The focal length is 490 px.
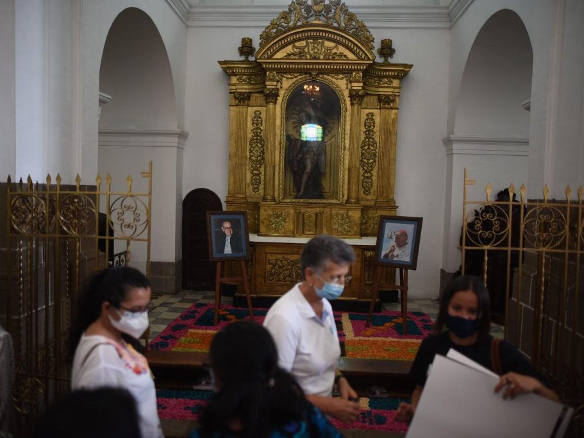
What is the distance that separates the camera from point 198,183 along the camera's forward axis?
29.0ft

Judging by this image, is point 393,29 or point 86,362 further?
point 393,29

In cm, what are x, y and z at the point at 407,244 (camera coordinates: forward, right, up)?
(644, 152, -33)

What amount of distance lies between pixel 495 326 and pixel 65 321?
562 cm

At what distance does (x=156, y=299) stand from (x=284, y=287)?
7.26 ft

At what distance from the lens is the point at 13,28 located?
3.86 meters

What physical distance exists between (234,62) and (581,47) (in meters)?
5.47

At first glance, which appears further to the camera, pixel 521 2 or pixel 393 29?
pixel 393 29

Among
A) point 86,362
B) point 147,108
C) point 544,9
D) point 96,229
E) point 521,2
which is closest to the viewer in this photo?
point 86,362

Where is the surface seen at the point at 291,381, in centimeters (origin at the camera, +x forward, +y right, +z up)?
(158, 0, -52)

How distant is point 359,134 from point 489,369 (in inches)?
253

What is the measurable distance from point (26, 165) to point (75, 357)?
2718 mm

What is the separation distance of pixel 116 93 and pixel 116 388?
7.97m

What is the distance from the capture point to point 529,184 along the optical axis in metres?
4.81

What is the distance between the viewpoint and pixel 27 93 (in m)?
4.04

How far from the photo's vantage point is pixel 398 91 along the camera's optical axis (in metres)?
8.27

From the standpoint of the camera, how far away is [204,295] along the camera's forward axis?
8503 mm

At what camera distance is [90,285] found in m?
2.05

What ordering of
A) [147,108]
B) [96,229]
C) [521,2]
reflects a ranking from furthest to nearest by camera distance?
[147,108]
[521,2]
[96,229]

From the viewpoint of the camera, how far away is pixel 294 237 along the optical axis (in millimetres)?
8086

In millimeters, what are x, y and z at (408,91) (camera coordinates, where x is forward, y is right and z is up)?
(8504, 2016, 2216)

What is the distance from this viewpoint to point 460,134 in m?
8.05
